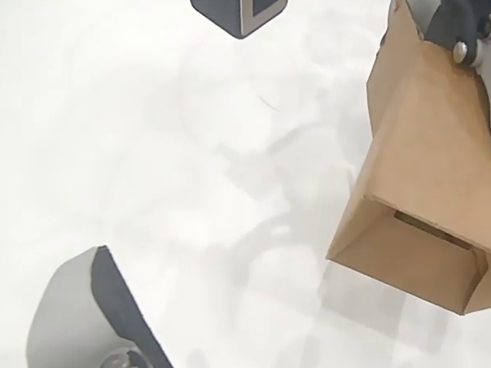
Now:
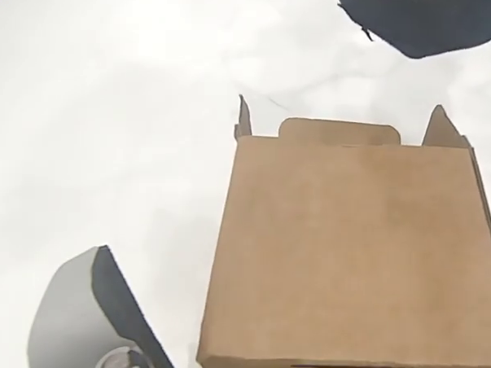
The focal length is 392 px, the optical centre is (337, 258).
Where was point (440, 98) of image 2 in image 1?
hidden
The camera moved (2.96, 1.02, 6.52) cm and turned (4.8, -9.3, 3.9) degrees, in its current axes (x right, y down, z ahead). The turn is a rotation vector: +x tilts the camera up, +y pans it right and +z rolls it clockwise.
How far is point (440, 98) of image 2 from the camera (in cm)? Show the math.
In image 1: hidden, so can't triangulate
Depth by eye ≈ 28.7 cm
